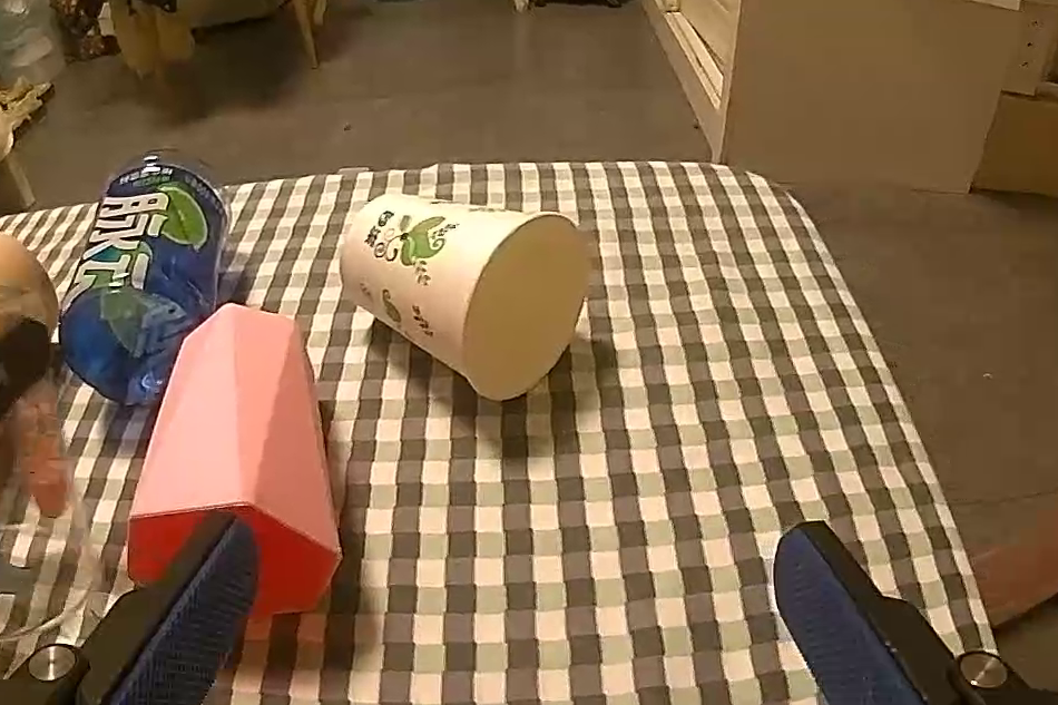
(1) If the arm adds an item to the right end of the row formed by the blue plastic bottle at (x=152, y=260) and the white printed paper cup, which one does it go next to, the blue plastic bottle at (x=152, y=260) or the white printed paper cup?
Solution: The white printed paper cup
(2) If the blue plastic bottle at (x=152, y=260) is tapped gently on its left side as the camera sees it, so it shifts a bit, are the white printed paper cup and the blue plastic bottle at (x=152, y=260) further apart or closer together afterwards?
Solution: Closer together
